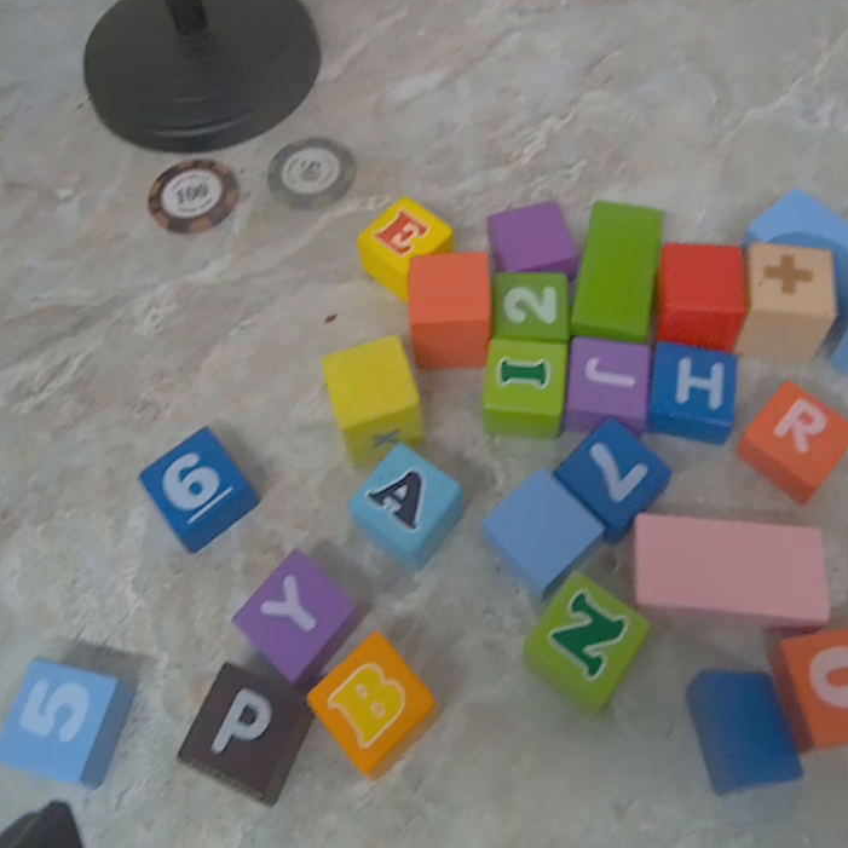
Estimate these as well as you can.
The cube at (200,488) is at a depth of 0.29 m.
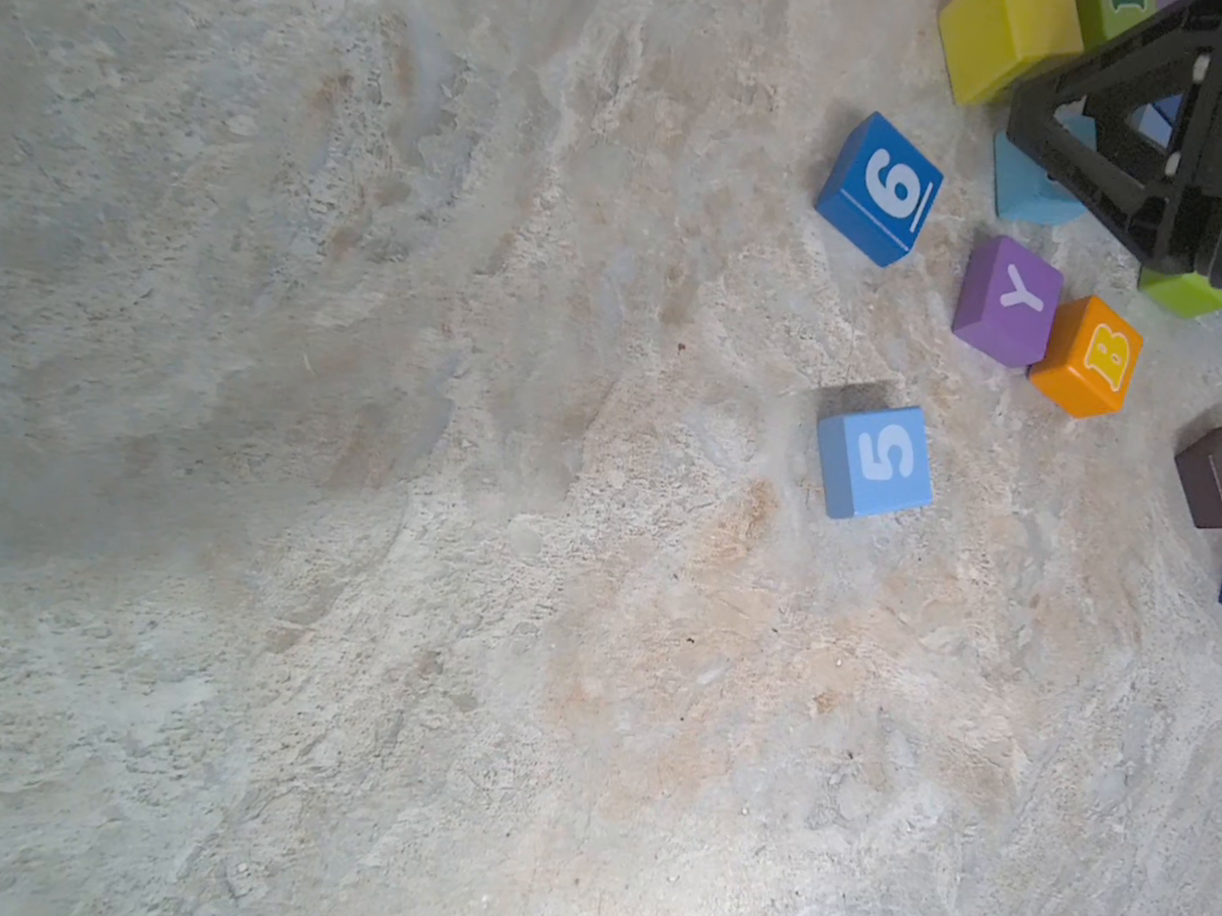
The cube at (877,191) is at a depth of 0.24 m.
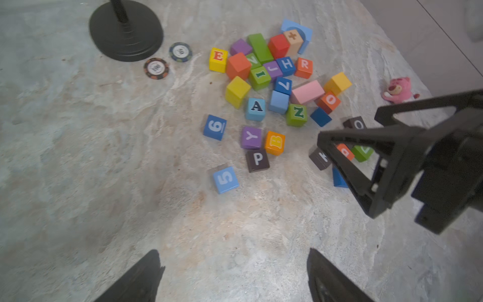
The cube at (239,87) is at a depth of 0.26 m.
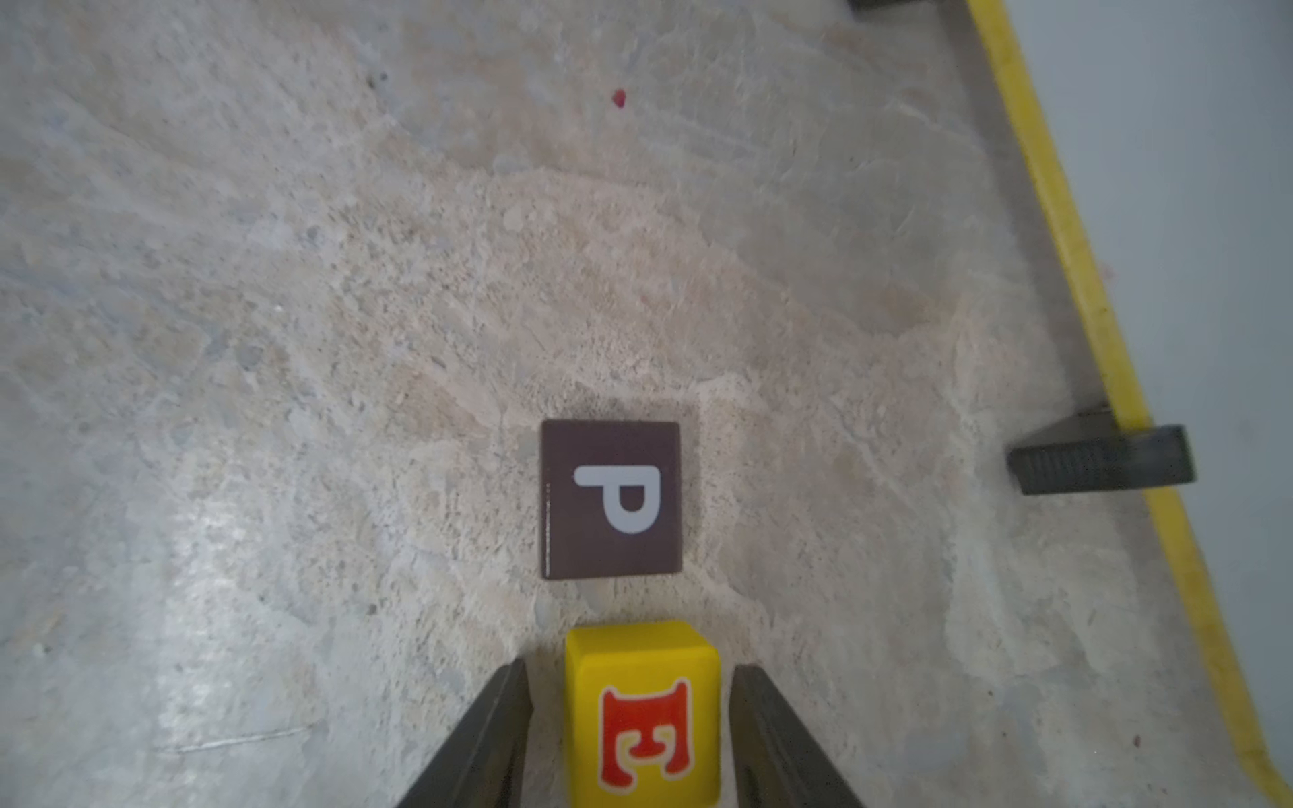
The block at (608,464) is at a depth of 0.10 m.
